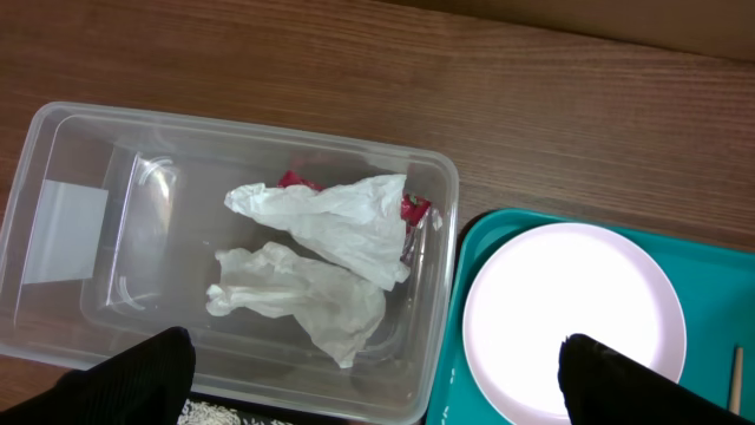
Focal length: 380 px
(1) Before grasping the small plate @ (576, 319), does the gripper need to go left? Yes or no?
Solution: No.
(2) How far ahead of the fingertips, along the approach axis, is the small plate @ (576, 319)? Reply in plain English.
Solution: That'd be 7.7 in.
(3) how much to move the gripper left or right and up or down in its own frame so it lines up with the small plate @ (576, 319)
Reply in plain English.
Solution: Move the gripper 7.0 in right and 6.4 in down.
